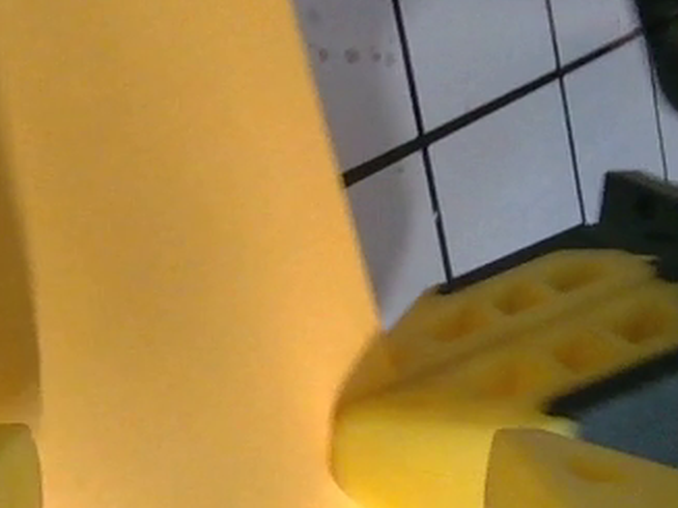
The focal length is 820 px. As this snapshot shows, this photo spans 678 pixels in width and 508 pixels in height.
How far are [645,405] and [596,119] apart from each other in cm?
23.2

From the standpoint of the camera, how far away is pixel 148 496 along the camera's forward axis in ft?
0.40

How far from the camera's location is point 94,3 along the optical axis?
10.3cm

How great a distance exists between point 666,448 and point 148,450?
0.250 feet

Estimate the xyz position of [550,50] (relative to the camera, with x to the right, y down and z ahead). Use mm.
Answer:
(77, -75, 303)

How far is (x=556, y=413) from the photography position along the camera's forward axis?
0.410 ft

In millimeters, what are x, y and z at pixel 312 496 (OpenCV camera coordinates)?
(-5, 40, 140)

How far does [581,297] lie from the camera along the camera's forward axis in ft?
0.50

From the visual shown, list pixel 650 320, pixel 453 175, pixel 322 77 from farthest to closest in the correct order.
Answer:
pixel 453 175 > pixel 322 77 > pixel 650 320

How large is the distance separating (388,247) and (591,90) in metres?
0.15

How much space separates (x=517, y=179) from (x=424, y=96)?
0.201 ft

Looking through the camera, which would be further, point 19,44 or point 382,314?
point 382,314

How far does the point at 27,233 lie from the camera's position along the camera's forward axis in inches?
4.14

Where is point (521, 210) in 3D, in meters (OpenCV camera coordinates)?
(0.061, -0.015, 0.286)

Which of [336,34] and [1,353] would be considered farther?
[336,34]

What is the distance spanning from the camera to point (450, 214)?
249mm

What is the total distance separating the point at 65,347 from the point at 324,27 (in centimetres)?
11.8

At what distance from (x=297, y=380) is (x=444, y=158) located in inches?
5.03

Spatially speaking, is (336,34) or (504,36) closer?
(336,34)

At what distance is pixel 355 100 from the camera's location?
21.1 cm

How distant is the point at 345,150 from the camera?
20.8 centimetres

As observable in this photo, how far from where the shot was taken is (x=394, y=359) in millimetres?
150

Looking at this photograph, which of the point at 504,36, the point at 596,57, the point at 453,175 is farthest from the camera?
the point at 596,57
